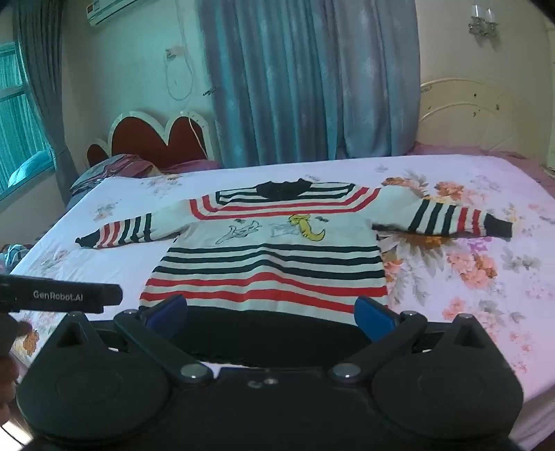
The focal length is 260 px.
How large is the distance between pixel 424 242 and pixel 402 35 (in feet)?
5.479

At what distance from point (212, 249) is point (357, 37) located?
1698 millimetres

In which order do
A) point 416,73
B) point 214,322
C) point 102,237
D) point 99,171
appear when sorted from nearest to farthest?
point 214,322
point 102,237
point 416,73
point 99,171

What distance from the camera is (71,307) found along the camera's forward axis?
4.67 inches

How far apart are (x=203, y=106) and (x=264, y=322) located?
6.180 feet

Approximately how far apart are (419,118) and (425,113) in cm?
6.6

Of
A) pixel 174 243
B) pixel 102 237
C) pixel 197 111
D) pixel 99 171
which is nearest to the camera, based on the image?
pixel 174 243

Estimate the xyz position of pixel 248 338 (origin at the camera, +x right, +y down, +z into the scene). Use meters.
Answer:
(-0.031, 0.136, 0.325)

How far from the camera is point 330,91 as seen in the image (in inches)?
59.36

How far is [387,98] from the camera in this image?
1.460 metres

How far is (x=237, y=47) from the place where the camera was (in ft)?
4.774

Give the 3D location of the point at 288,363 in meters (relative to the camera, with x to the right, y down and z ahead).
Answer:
(0.021, 0.155, 0.290)

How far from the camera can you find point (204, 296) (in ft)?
1.323

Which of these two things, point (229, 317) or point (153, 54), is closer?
point (229, 317)

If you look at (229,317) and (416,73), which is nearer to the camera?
(229,317)

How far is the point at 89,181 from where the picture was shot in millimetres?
1520

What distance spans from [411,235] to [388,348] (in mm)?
470

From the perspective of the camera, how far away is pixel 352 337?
0.305 metres

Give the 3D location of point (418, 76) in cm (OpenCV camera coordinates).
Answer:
(100.9, -109.7, 130.1)

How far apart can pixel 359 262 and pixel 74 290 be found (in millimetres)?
402

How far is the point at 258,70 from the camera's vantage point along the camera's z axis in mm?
1536

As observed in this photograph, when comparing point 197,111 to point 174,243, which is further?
point 197,111

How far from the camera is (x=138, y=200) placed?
0.796 m
